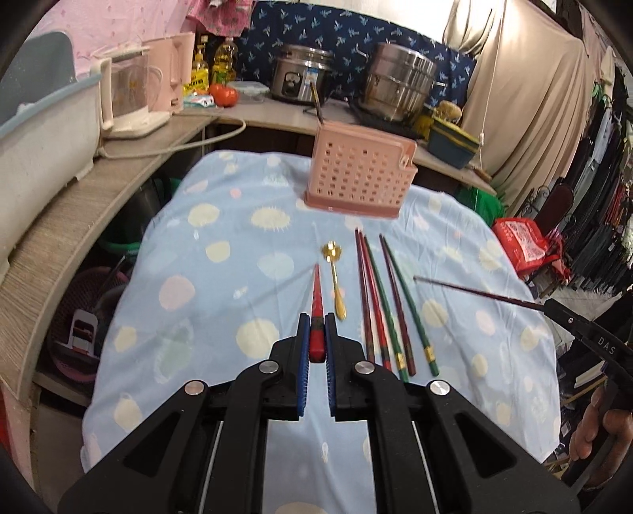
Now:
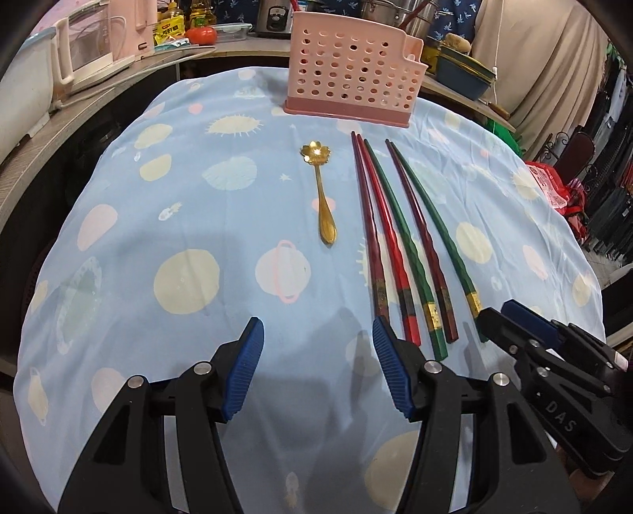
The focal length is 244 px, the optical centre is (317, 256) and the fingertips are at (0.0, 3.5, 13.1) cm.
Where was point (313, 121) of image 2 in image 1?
[327, 217]
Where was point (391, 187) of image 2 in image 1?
[380, 277]
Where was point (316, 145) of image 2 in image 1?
[332, 246]
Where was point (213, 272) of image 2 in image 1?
[275, 334]
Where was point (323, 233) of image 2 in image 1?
[337, 312]
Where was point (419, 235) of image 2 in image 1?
[396, 311]
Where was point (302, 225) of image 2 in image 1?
[325, 307]
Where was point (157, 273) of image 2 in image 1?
[238, 332]
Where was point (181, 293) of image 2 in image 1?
[255, 345]
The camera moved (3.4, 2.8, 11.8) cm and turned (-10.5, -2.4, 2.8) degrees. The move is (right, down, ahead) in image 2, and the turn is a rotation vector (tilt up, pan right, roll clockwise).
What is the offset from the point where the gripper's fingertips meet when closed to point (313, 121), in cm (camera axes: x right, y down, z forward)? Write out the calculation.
Match in image 1: (327, 217)
Lens distortion: too large to triangulate
Depth by eye ≈ 26.8 cm
Right of the camera ≈ -0.5 cm
Down from the camera ≈ -16.7 cm
Offset = (right, down, depth) − fingertips = (-0.5, -16.7, 26.8) − (0.0, 3.5, 13.1) = (-0.5, -20.2, 13.7) cm
Is that point where the fingertips would close? no
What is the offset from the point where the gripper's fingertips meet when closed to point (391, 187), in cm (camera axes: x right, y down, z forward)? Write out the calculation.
Match in image 1: (380, 277)
Lens distortion: too large to triangulate
Depth by eye ≈ 21.7 cm
Right of the camera ≈ 7.1 cm
Down from the camera ≈ -6.6 cm
Offset = (right, down, depth) − fingertips = (7.1, -6.6, 21.7) − (0.0, 3.5, 13.1) = (7.1, -10.1, 8.6) cm
Is that point where the fingertips would close? no
